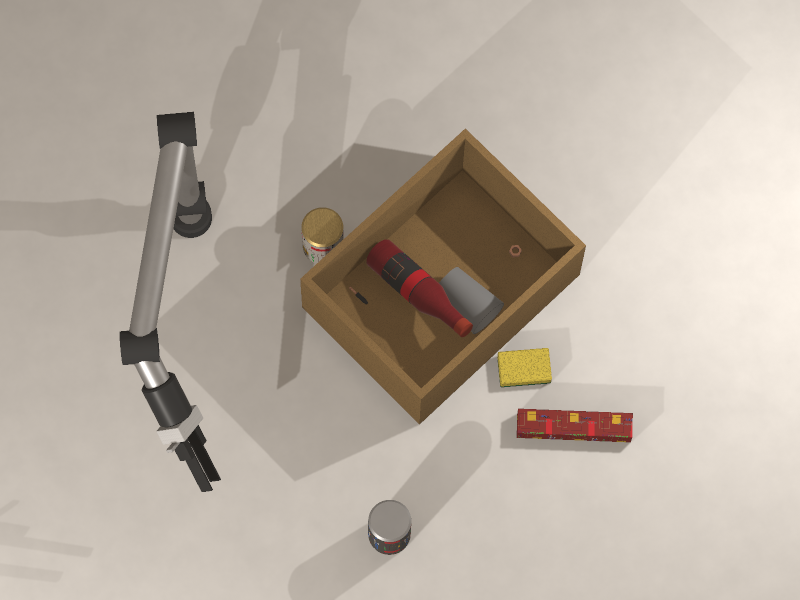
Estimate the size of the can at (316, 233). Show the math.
Actual size ≈ 8.5 cm
Edge pixels: (303, 246), (338, 214)
Apparent size = √((338 − 303)² + (246 − 214)²) = 47 px
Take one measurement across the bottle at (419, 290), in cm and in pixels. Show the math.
Actual size ≈ 5.8 cm
Edge pixels: (409, 302), (431, 278)
Apparent size = √((431 − 409)² + (302 − 278)²) = 33 px
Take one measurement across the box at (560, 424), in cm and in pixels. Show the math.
Actual size ≈ 20.3 cm
Edge pixels: (517, 423), (632, 427)
Apparent size = √((632 − 517)² + (427 − 423)²) = 115 px
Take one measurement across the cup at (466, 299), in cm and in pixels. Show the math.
Actual size ≈ 6.2 cm
Edge pixels: (457, 309), (481, 285)
Apparent size = √((481 − 457)² + (309 − 285)²) = 34 px
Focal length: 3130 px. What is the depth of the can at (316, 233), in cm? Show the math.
Depth = focal length × actual size ÷ apparent size = 3130 × 8.5 ÷ 47 = 566.1 cm
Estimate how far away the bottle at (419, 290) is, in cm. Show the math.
Depth = focal length × actual size ÷ apparent size = 3130 × 5.8 ÷ 33 = 550.1 cm
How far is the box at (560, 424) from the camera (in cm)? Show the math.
Depth = focal length × actual size ÷ apparent size = 3130 × 20.3 ÷ 115 = 552.5 cm
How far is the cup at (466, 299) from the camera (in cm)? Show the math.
Depth = focal length × actual size ÷ apparent size = 3130 × 6.2 ÷ 34 = 570.8 cm
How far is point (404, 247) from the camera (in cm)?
561.6
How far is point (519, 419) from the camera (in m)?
5.491
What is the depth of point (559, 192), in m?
5.653
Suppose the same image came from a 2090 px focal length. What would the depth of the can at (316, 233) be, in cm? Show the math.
Depth = focal length × actual size ÷ apparent size = 2090 × 8.5 ÷ 47 = 378.0 cm
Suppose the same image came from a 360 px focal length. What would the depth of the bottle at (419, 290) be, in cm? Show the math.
Depth = focal length × actual size ÷ apparent size = 360 × 5.8 ÷ 33 = 63.3 cm
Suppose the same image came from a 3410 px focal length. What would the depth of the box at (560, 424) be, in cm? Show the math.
Depth = focal length × actual size ÷ apparent size = 3410 × 20.3 ÷ 115 = 601.9 cm
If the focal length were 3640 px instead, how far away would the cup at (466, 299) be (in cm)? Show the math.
Depth = focal length × actual size ÷ apparent size = 3640 × 6.2 ÷ 34 = 663.8 cm
